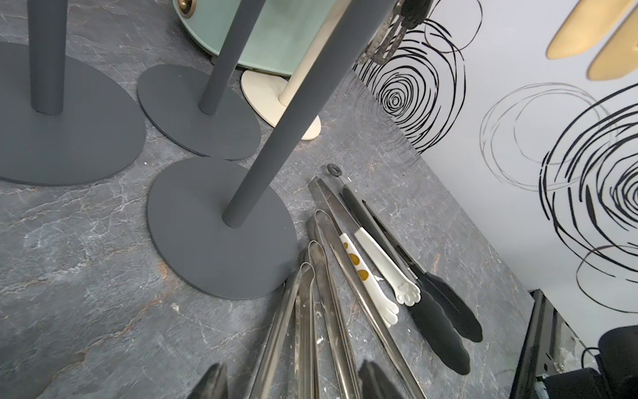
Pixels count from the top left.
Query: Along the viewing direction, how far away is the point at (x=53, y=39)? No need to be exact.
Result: It's 7in away.
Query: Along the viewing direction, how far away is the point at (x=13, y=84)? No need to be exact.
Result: It's 8in away.
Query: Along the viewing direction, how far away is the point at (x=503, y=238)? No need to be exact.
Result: It's 27in away.
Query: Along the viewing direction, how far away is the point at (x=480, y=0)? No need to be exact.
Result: It's 26in away.
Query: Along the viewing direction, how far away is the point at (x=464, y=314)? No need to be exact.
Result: It's 14in away.
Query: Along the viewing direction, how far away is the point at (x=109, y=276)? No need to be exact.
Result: It's 7in away.
